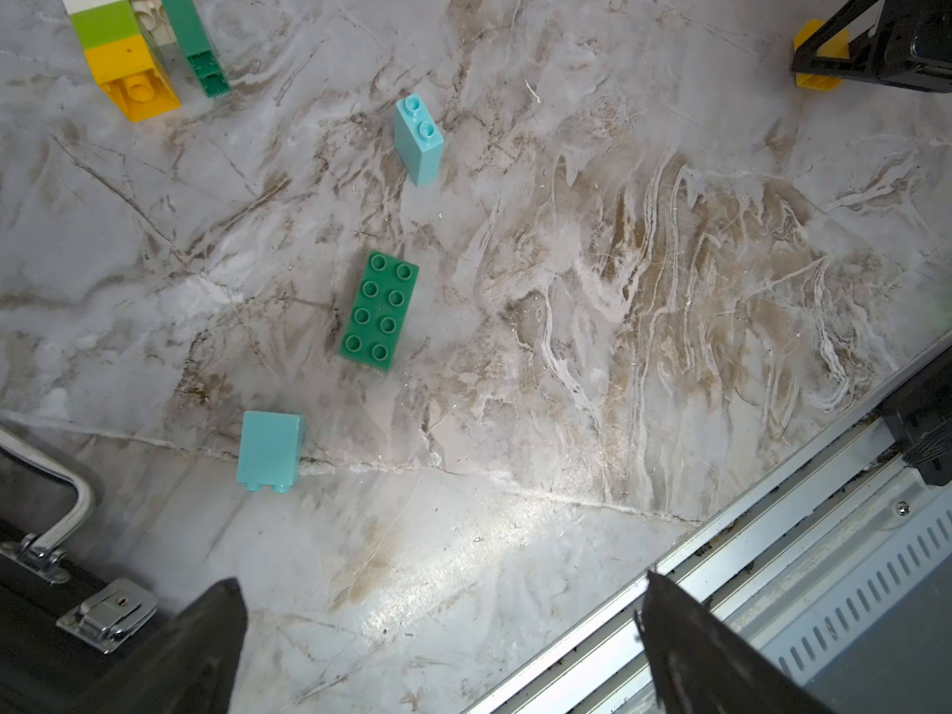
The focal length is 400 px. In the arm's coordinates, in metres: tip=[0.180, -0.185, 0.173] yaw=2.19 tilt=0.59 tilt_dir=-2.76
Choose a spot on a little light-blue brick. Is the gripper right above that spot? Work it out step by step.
Little light-blue brick: pixel (419, 140)
Spot straight below the gripper: (402, 483)
Error right in the image ≈ 0.005 m
Error up in the image ≈ 0.190 m
Image right, in the arm's axes = (cos(yaw), sin(yaw)) = (cos(2.19), sin(2.19)) = (-0.580, 0.814)
Image up, in the arm's axes = (-sin(yaw), cos(yaw)) = (-0.814, -0.580)
Move = error right × image right + error up × image up = 0.005 × (-0.580, 0.814) + 0.190 × (-0.814, -0.580) = (-0.158, -0.106) m
Target = tip + move = (0.180, -0.185) + (-0.158, -0.106) = (0.022, -0.291) m
Length of the move = √((-0.158)² + (-0.106)²) = 0.190 m
Lined up (within 0.02 m)? 0.190 ≥ 0.02, so no
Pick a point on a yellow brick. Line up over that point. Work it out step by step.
Yellow brick: pixel (128, 73)
Spot straight below the gripper: (402, 483)
Error right in the image ≈ -0.155 m
Error up in the image ≈ 0.217 m
Image right, in the arm's axes = (cos(yaw), sin(yaw)) = (cos(2.19), sin(2.19)) = (-0.580, 0.814)
Image up, in the arm's axes = (-sin(yaw), cos(yaw)) = (-0.814, -0.580)
Move = error right × image right + error up × image up = -0.155 × (-0.580, 0.814) + 0.217 × (-0.814, -0.580) = (-0.087, -0.252) m
Target = tip + move = (0.180, -0.185) + (-0.087, -0.252) = (0.093, -0.437) m
Length of the move = √((-0.087)² + (-0.252)²) = 0.267 m
Lined up before the move (within 0.02 m)? 0.267 ≥ 0.02, so no
